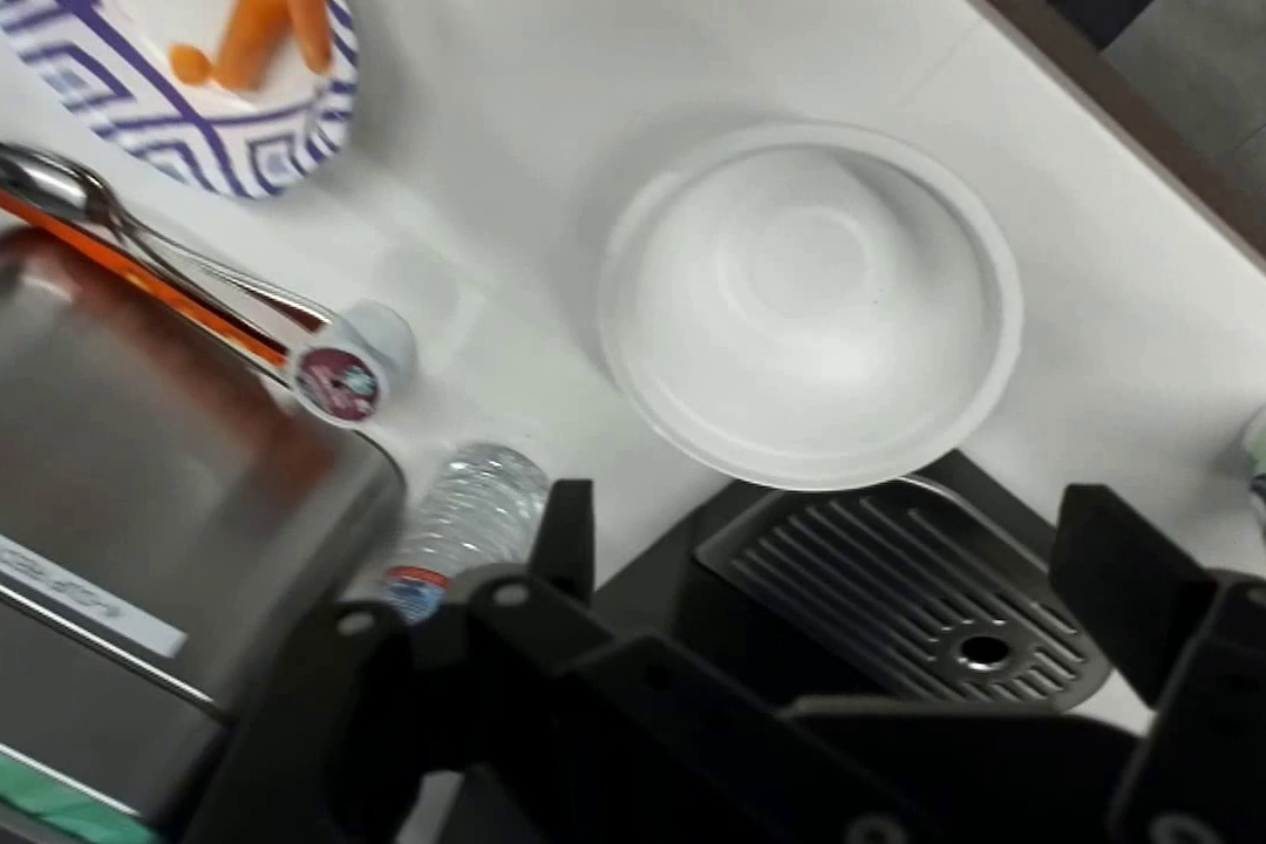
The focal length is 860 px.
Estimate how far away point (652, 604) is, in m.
0.420
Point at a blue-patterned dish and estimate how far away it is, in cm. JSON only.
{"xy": [238, 144], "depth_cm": 35.0}
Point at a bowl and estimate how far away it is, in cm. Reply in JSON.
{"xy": [811, 303], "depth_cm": 36.7}
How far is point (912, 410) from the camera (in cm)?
35.3
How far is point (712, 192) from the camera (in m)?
0.346
